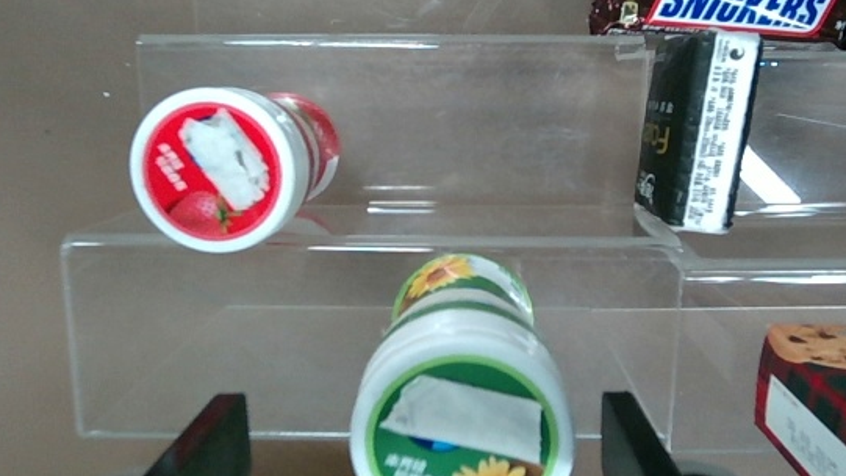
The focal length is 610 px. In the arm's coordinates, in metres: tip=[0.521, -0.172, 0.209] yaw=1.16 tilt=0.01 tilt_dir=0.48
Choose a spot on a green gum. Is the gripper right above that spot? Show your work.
Green gum: pixel (462, 431)
Spot straight below the gripper: (427, 399)
Error right in the picture ≈ 0.008 m
Error up in the picture ≈ -0.002 m
Picture right, in the arm's axes = (cos(yaw), sin(yaw)) = (cos(1.16), sin(1.16)) = (0.399, 0.917)
Picture up, in the arm's axes = (-sin(yaw), cos(yaw)) = (-0.917, 0.399)
Move = error right · picture right + error up · picture up = 0.008 · (0.399, 0.917) + (-0.002) · (-0.917, 0.399) = (0.005, 0.007) m
New position = tip + move = (0.521, -0.172) + (0.005, 0.007) = (0.526, -0.165) m
Distance to move = √(0.005² + 0.007²) = 0.009 m
Lined up (within 0.02 m)? 0.009 < 0.02, so yes
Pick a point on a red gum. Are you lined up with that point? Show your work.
Red gum: pixel (224, 169)
Spot straight below the gripper: (427, 399)
Error right in the picture ≈ -0.067 m
Error up in the picture ≈ 0.056 m
Picture right, in the arm's axes = (cos(yaw), sin(yaw)) = (cos(1.16), sin(1.16)) = (0.399, 0.917)
Picture up, in the arm's axes = (-sin(yaw), cos(yaw)) = (-0.917, 0.399)
Move = error right · picture right + error up · picture up = -0.067 · (0.399, 0.917) + 0.056 · (-0.917, 0.399) = (-0.078, -0.039) m
New position = tip + move = (0.521, -0.172) + (-0.078, -0.039) = (0.443, -0.211) m
Distance to move = √((-0.078)² + (-0.039)²) = 0.087 m
Lined up (within 0.02 m)? 0.087 ≥ 0.02, so no
